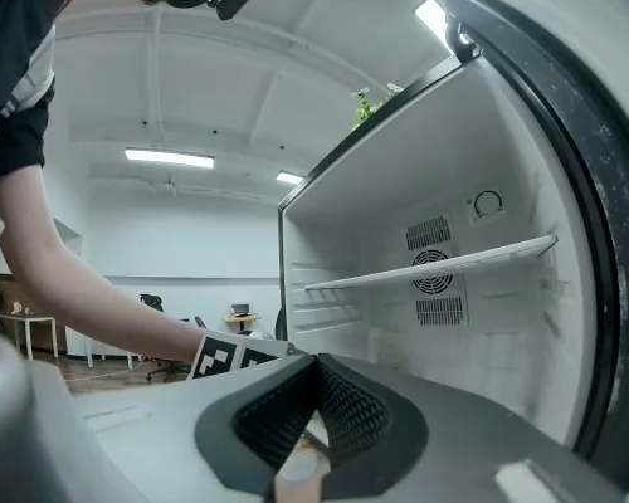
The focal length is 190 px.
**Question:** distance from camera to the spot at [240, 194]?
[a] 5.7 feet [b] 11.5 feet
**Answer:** [b] 11.5 feet

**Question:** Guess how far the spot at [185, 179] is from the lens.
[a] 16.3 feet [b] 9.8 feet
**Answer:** [b] 9.8 feet

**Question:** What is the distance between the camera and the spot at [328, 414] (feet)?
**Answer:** 0.3 feet.

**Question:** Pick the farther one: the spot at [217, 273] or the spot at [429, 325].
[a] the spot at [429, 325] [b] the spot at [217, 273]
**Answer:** [b] the spot at [217, 273]

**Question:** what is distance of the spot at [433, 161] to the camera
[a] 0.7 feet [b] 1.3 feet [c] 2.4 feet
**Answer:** [a] 0.7 feet

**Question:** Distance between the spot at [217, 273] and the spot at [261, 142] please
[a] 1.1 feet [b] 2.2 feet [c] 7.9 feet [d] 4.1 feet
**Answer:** [c] 7.9 feet

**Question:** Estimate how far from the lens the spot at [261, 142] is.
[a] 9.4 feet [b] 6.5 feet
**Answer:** [a] 9.4 feet

